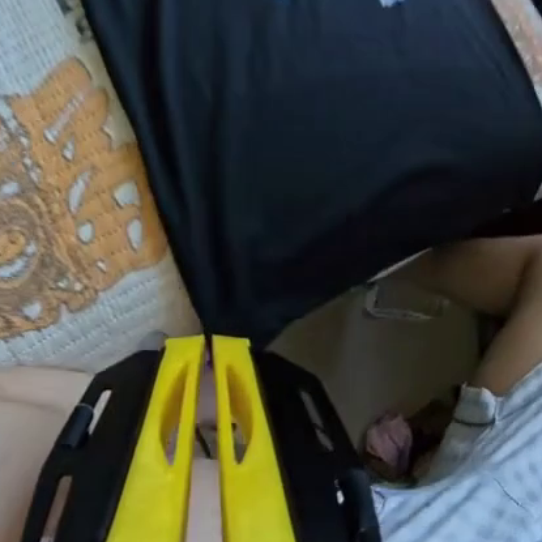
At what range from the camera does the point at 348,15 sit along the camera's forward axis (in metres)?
0.275

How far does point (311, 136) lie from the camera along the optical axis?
268mm

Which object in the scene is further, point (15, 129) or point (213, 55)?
point (213, 55)

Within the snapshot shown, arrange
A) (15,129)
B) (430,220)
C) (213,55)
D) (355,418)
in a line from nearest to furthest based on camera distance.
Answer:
1. (15,129)
2. (213,55)
3. (430,220)
4. (355,418)

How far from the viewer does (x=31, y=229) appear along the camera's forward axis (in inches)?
7.82

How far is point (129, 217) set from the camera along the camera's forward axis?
0.224m

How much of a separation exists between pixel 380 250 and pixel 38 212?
0.269 m

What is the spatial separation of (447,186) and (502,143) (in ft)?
0.343

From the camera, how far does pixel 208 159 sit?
0.788 feet

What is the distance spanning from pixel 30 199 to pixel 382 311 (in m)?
0.771

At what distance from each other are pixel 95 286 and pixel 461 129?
352mm

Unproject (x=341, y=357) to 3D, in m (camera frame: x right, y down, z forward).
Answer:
(0.160, 0.186, 0.800)

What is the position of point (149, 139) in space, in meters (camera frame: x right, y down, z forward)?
(-0.075, -0.087, 0.223)

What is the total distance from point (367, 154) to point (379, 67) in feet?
0.273

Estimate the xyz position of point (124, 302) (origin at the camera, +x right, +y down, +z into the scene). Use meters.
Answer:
(-0.095, 0.019, 0.226)

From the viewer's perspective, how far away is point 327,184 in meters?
0.275

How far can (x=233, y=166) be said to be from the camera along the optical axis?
24.6 centimetres

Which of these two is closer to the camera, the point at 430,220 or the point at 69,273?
the point at 69,273

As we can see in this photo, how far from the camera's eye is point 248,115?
248 mm

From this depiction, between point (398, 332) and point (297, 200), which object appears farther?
point (398, 332)

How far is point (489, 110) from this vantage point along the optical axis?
0.340 metres

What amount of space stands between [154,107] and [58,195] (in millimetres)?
85

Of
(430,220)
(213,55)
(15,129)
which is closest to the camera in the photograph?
(15,129)
